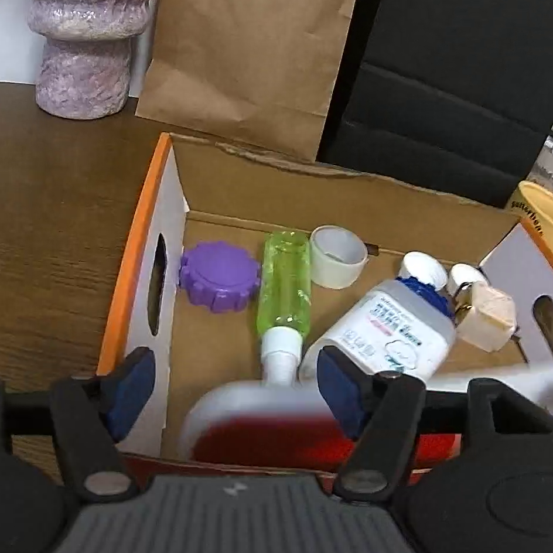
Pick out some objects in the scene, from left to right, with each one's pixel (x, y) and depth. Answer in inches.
1. purple plastic lid: [220, 276]; 10.7 in
2. green bottle: [283, 317]; 9.7 in
3. white tape roll: [338, 256]; 12.3 in
4. white plastic bottle: [402, 325]; 9.3 in

